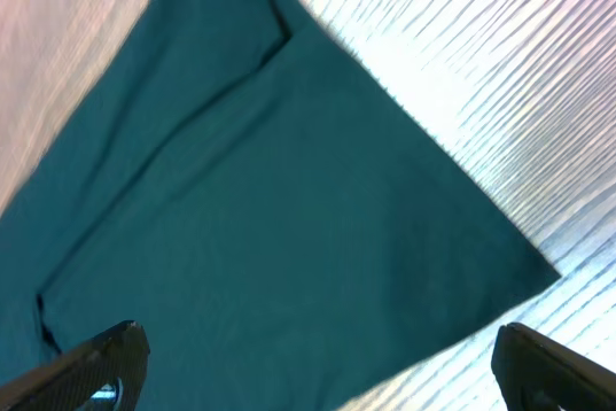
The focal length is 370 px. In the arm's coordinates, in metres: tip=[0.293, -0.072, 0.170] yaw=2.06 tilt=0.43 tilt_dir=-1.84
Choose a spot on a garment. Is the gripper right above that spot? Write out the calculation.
Garment: at (243, 211)
Going straight down, the gripper lands at: (400, 222)
Offset right in the picture ~ -0.126 m
Offset up in the picture ~ 0.000 m
Picture right, in the arm's axes = (cos(yaw), sin(yaw)) = (cos(2.06), sin(2.06)) = (-0.470, 0.883)
Picture up, in the arm's axes = (-sin(yaw), cos(yaw)) = (-0.883, -0.470)
Move = offset right * picture right + offset up * picture up = -0.126 * (-0.470, 0.883) + 0.000 * (-0.883, -0.470) = (0.059, -0.111) m
Target = tip + move = (0.293, -0.072) + (0.059, -0.111) = (0.352, -0.183) m
Length of the move = sqrt(0.059**2 + (-0.111)**2) = 0.126 m
Lined up (within 0.02 m)? 0.126 >= 0.02, so no
